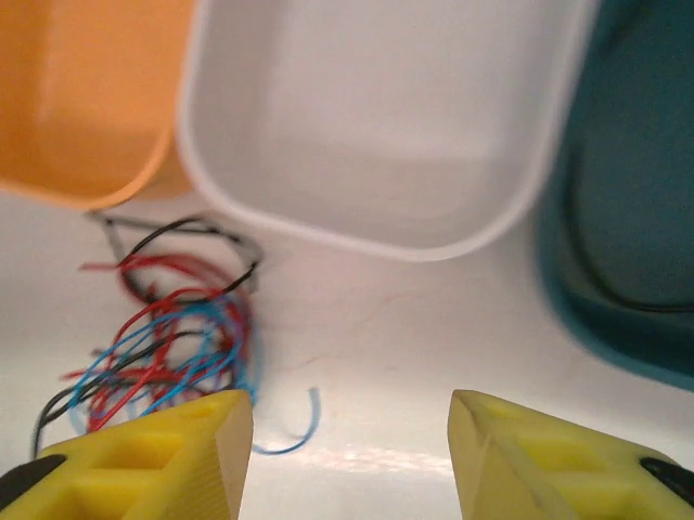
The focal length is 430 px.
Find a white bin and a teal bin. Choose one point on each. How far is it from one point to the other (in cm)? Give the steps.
White bin: pixel (384, 127), depth ≈ 23.8 cm
Teal bin: pixel (615, 222), depth ≈ 21.3 cm
Gap in the image plane ≈ 12.7 cm
Depth gap = 23.8 - 21.3 = 2.5 cm
Total distance = √(gap in the image plane² + depth gap²) = √(12.7² + 2.5²) = 12.9 cm
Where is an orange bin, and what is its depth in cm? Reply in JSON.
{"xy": [90, 67], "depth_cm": 27.9}
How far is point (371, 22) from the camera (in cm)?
23.7
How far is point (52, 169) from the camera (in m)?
0.283
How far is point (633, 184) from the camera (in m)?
0.211
